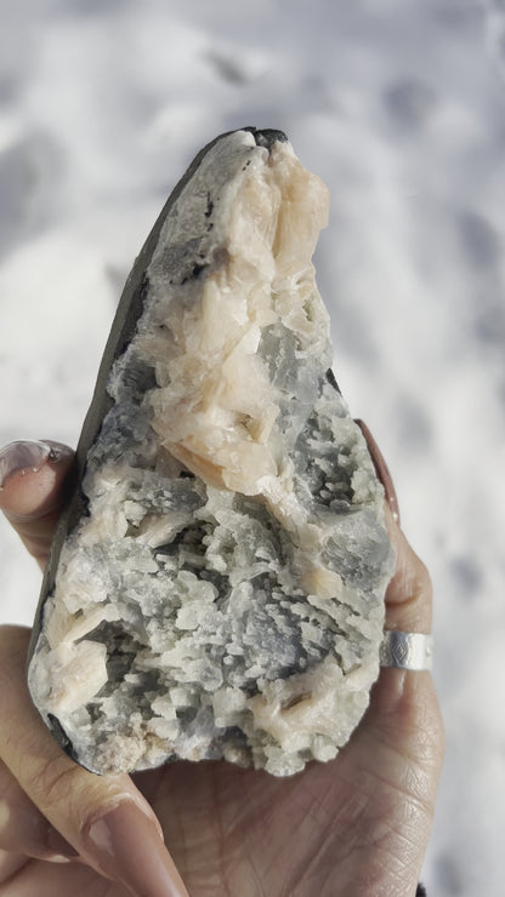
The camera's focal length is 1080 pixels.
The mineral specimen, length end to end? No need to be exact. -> 12 centimeters
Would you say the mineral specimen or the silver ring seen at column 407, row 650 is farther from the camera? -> the silver ring
